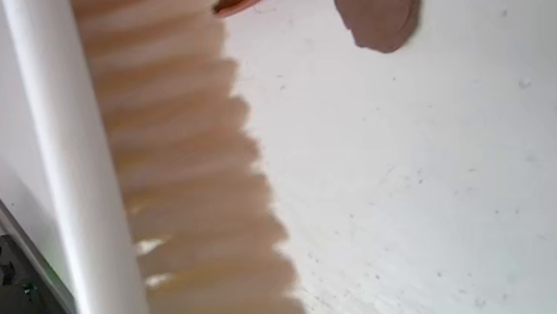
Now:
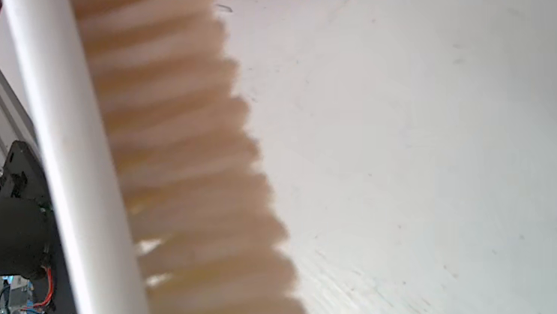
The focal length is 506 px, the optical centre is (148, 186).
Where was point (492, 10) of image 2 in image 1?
[296, 41]
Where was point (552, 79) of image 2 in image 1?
[344, 85]
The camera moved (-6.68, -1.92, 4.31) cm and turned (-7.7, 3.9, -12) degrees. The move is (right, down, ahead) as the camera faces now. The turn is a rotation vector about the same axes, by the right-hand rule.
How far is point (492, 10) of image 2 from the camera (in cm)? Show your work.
Same point in image 1: (296, 41)
Lens distortion: small, but non-square pixels can throw off triangulation
Depth ≈ 20.6 cm
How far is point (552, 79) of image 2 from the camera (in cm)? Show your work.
Same point in image 1: (344, 85)
Lens distortion: small, but non-square pixels can throw off triangulation
Depth ≈ 18.9 cm
